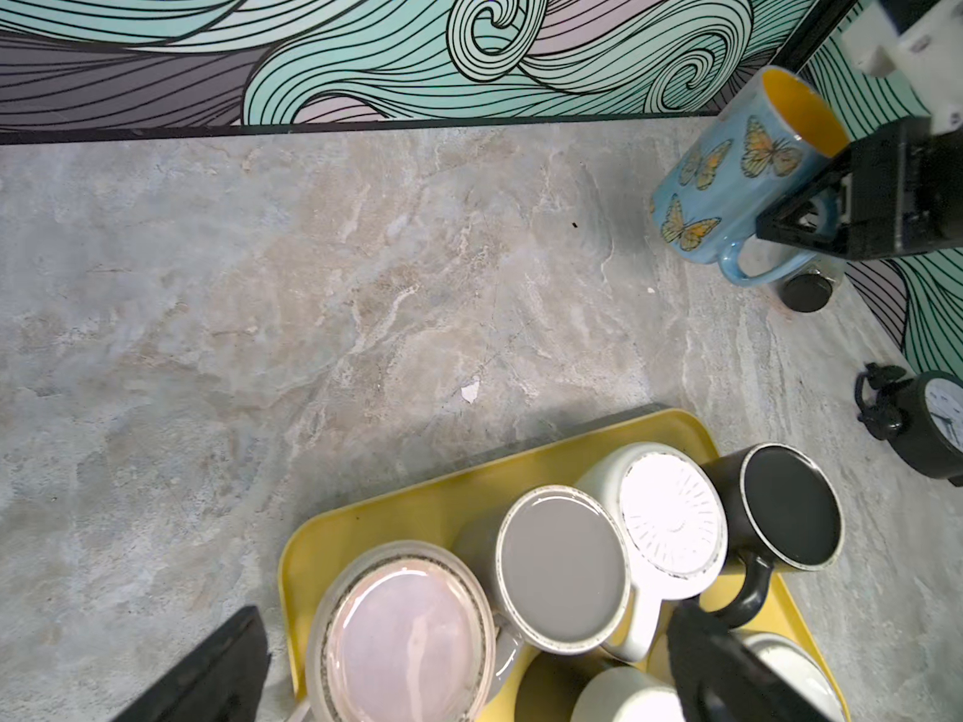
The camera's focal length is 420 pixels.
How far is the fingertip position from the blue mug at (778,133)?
34.4 centimeters

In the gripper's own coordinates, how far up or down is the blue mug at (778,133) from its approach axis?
up 10.2 centimeters

